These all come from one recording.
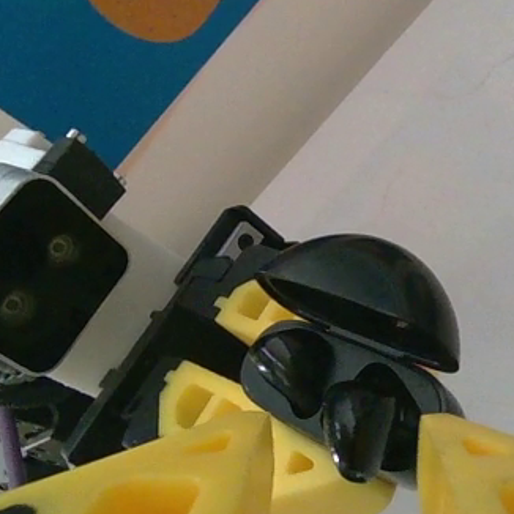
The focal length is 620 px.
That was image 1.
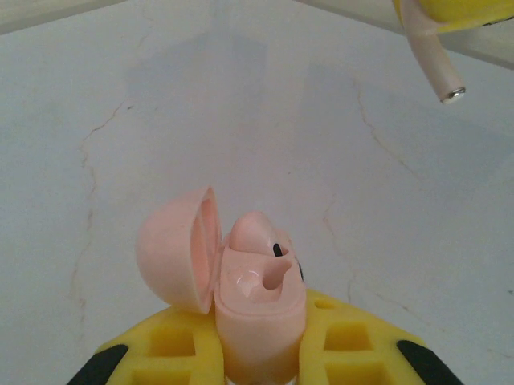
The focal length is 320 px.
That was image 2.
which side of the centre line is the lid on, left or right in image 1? Right
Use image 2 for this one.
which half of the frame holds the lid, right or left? Left
